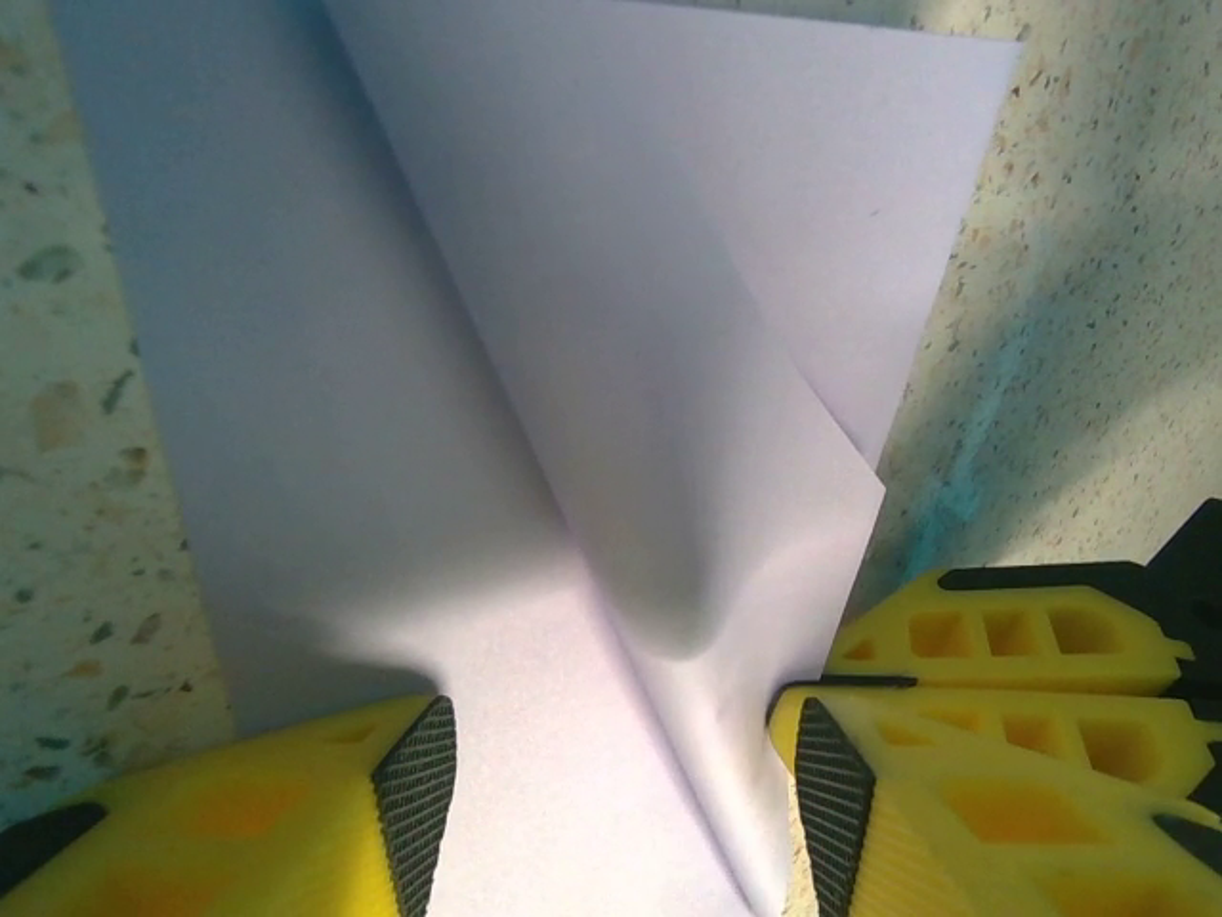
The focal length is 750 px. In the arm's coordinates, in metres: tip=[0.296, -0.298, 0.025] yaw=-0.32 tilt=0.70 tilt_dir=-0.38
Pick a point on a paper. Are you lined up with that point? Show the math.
Paper: at (384, 545)
Spot straight below the gripper: (555, 665)
Offset right in the picture ≈ -0.020 m
Offset up in the picture ≈ 0.029 m
Picture right, in the arm's axes = (cos(yaw), sin(yaw)) = (cos(-0.32), sin(-0.32)) = (0.949, -0.315)
Picture up, in the arm's axes = (-sin(yaw), cos(yaw)) = (0.315, 0.949)
Move = offset right * picture right + offset up * picture up = -0.020 * (0.949, -0.315) + 0.029 * (0.315, 0.949) = (-0.010, 0.034) m
Goal = tip + move = (0.296, -0.298) + (-0.010, 0.034) = (0.286, -0.264) m
Length of the move = sqrt((-0.010)^2 + 0.034^2) = 0.035 m
Lined up (within 0.02 m)? 0.035 >= 0.02, so no
